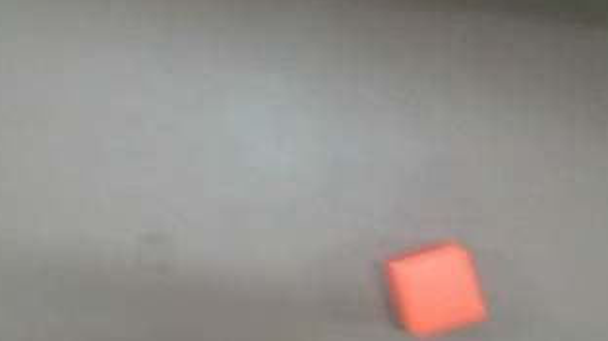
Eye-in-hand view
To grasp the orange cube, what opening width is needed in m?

0.060

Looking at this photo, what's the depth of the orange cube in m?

0.501

